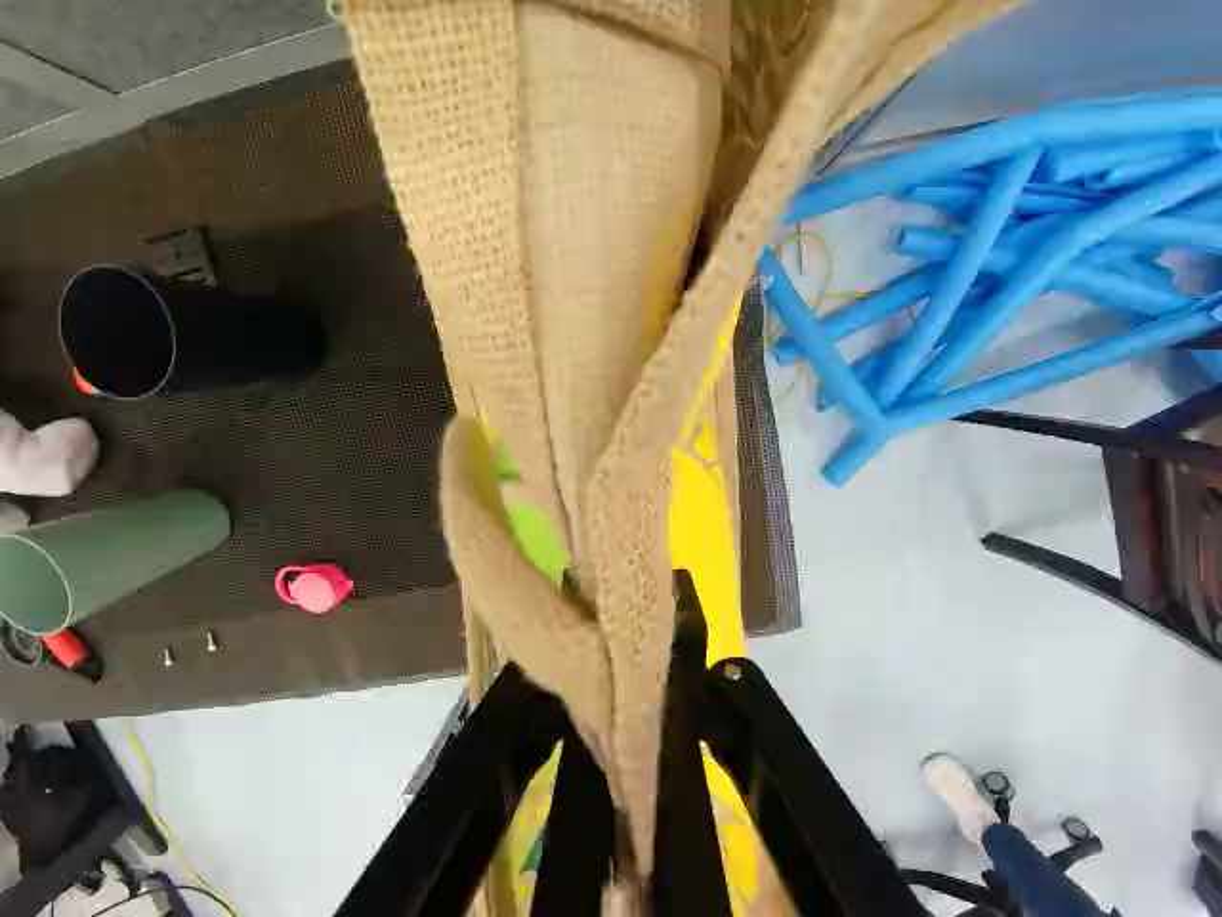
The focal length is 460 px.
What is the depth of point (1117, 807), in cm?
134.0
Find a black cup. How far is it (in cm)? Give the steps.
Location: (142, 333)
Opposite edges: (179, 390), (201, 287)
Size in the image = sqrt((201 - 179)^2 + (390 - 287)^2) = 105 px
Physical size: about 7.6 cm
Distance = focal length * physical size / size in the image = 460 * 7.6 / 105 = 33.3 cm
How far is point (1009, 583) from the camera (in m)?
1.180
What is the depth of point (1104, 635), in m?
1.210
